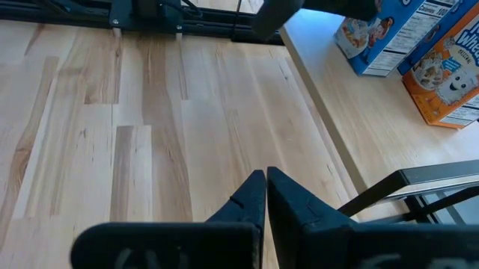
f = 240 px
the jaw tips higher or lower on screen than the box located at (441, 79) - Lower.
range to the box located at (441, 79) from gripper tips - 24 centimeters.
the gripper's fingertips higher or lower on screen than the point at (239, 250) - Higher.
